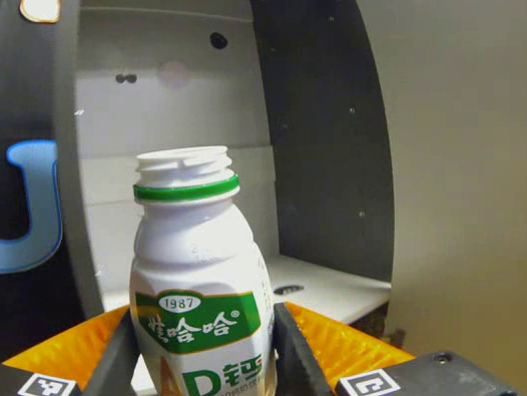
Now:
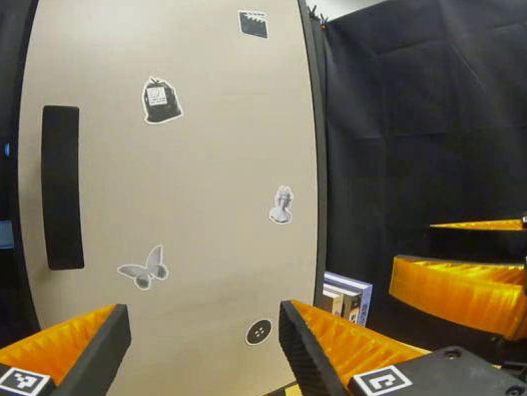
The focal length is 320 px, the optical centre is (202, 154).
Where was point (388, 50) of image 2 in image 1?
hidden
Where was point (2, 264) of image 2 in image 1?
[18, 291]
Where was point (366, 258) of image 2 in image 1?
hidden
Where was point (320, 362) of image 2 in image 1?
on the gripper
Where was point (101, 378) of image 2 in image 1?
on the gripper
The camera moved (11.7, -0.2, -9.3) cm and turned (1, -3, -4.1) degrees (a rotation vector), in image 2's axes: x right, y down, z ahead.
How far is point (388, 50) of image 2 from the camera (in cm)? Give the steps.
In image 1: hidden, so can't triangulate
Depth ≈ 103.8 cm
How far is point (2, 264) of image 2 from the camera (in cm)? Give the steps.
In image 1: (18, 291)
Lens distortion: too large to triangulate
Depth ≈ 62.7 cm
